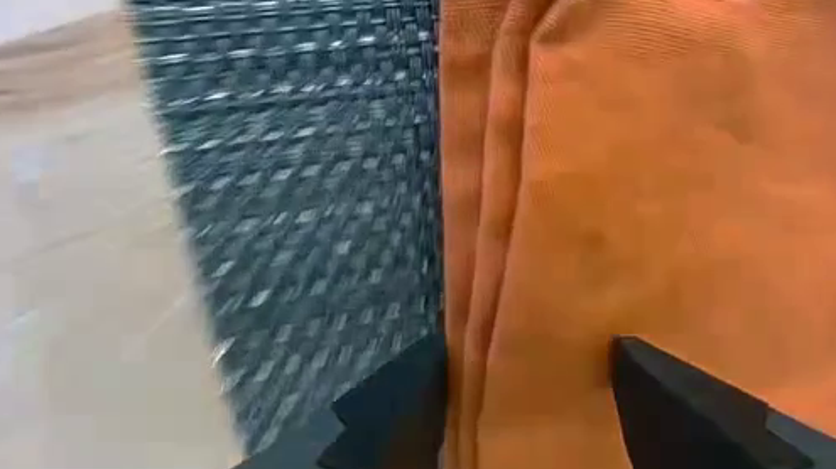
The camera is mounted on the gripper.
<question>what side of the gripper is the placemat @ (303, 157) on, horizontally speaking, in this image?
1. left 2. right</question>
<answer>1</answer>
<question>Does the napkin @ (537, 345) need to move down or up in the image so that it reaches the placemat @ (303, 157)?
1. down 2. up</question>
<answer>2</answer>
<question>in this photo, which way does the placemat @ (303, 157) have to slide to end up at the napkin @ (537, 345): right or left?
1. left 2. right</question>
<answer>2</answer>
